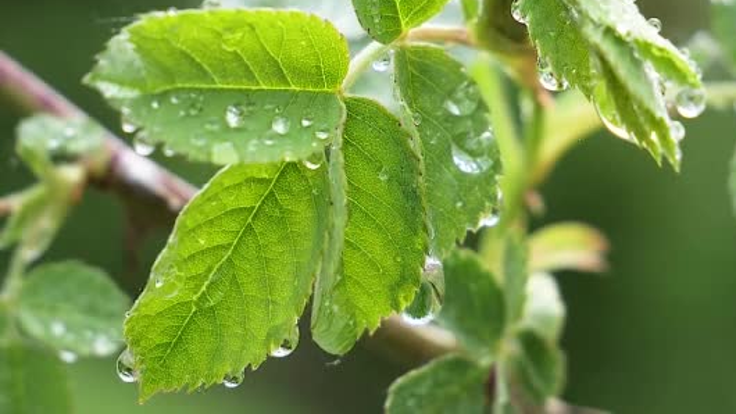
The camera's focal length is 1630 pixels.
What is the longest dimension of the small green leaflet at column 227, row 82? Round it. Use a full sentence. The estimate for the length of the small green leaflet at column 227, row 82 is 1 inch.
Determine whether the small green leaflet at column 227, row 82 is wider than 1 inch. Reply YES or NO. NO
